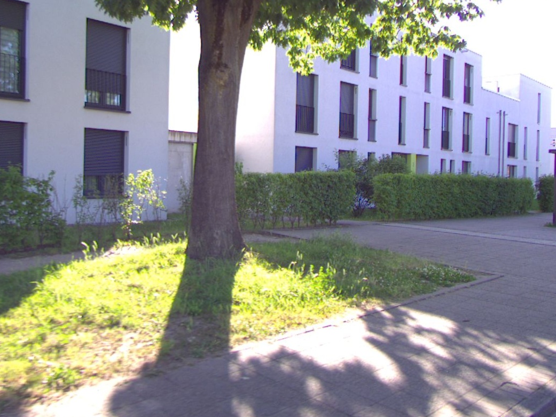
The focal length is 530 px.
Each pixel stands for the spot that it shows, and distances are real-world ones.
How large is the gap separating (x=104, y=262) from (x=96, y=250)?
151 centimetres

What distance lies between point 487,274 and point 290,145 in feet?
42.1

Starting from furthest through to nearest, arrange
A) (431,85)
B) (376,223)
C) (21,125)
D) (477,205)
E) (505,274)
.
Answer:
(431,85), (477,205), (376,223), (21,125), (505,274)

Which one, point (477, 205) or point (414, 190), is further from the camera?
point (477, 205)

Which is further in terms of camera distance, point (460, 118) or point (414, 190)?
point (460, 118)

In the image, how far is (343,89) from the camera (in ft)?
76.3

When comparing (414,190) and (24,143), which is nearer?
(24,143)

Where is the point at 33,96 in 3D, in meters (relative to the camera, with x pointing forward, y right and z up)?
(12.32, -6.02, 2.64)

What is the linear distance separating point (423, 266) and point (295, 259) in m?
1.95

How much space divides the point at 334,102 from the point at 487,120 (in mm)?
16991

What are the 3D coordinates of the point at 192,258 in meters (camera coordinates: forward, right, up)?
(7.11, -1.17, -0.64)

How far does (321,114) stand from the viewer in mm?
21648

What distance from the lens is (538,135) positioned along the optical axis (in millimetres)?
43494

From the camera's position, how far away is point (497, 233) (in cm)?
1321

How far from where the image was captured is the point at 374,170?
18.2 metres

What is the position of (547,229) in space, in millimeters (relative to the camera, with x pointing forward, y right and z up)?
(15064, 7021, -498)

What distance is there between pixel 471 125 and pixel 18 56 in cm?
2848

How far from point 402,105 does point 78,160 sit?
18500mm

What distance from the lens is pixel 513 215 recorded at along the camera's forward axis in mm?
19989

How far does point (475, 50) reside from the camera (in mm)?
33410

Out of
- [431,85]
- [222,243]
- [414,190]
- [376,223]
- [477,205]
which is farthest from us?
[431,85]

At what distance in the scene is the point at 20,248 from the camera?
8074mm

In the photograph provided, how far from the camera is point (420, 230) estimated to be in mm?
12938
